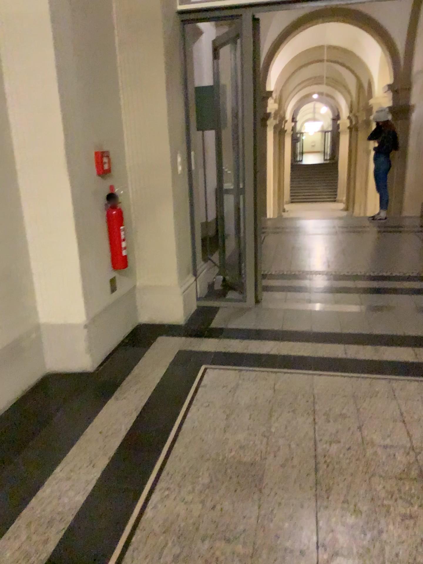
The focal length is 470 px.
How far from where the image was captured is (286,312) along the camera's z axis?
142 inches

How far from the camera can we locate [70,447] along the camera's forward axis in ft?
6.66

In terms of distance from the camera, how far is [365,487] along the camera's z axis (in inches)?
68.5

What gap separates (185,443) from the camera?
6.72 ft

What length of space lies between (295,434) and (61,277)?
59.8 inches

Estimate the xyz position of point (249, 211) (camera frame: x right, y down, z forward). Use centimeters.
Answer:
(31, -52, 375)

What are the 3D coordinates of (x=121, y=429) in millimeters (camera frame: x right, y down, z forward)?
(-414, 712, 2154)

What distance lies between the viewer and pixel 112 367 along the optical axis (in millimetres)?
2789

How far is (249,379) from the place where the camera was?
8.48 feet

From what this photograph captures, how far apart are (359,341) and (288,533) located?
169cm

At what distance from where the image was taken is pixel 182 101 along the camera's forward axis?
11.1 ft

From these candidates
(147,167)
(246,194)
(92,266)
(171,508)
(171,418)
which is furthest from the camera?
(246,194)

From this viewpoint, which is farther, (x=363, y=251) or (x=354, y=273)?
(x=363, y=251)

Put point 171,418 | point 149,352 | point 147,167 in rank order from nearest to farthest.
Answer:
point 171,418, point 149,352, point 147,167

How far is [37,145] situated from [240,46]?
169 cm

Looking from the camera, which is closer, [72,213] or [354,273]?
[72,213]

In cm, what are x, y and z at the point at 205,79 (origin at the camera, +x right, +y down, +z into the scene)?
(-5, -176, 416)

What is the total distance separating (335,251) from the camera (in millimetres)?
4957

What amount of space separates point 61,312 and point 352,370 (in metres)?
1.70

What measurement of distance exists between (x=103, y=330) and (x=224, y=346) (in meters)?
0.78

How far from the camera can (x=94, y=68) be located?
274 cm

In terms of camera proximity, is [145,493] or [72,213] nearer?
[145,493]

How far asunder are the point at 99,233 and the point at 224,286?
1.67 m
